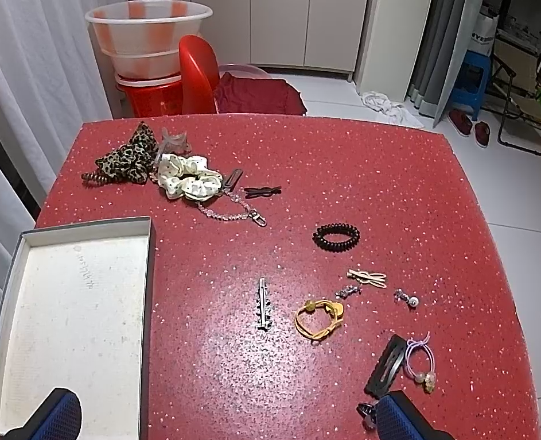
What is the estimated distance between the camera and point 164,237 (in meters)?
0.471

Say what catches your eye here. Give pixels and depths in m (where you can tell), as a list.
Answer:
- white scrunchie (191, 177): 0.507 m
- leopard scrunchie (123, 161): 0.528 m
- empty grey-rimmed tray (85, 236): 0.451 m
- silver clip (264, 304): 0.415 m
- orange tie (319, 319)
- black snap clip (385, 373): 0.365 m

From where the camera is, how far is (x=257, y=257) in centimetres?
46.0

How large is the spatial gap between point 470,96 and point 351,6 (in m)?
0.850

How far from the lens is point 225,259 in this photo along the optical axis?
17.87 inches

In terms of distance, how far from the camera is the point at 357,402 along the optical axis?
34.7 cm

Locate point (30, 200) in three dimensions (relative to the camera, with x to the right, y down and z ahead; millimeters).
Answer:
(-617, -80, 774)

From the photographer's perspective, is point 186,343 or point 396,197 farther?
point 396,197

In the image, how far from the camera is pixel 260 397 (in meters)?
0.344

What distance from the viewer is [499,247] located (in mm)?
1278

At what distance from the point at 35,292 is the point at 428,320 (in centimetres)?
52.9

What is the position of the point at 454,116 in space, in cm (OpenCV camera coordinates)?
(104.2, -62.7, 177.2)

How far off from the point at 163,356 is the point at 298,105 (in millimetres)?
981

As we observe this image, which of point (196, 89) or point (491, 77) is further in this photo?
point (491, 77)

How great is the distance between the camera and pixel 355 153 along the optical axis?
615mm

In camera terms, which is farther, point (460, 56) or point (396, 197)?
point (460, 56)

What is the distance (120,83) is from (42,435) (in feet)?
4.557

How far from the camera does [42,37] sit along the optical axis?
66.5cm
